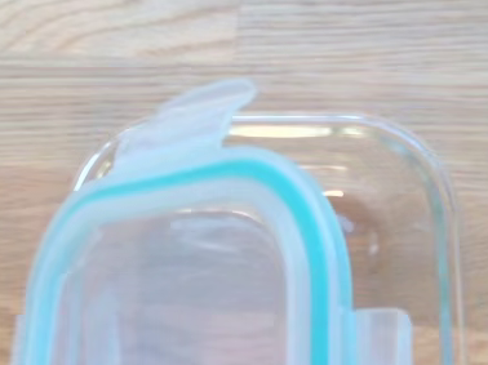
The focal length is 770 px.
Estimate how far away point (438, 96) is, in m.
0.320
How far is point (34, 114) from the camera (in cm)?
32.8
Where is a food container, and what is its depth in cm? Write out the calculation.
Pixel: (212, 299)
Edges: (38, 259), (457, 259)
Span in pixels = 457 - 38 = 419 px
Physical span ≈ 16.5 cm
Distance = focal length * physical span / span in pixels = 770 * 16.5 / 419 = 30.3 cm
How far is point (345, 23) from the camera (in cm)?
33.1
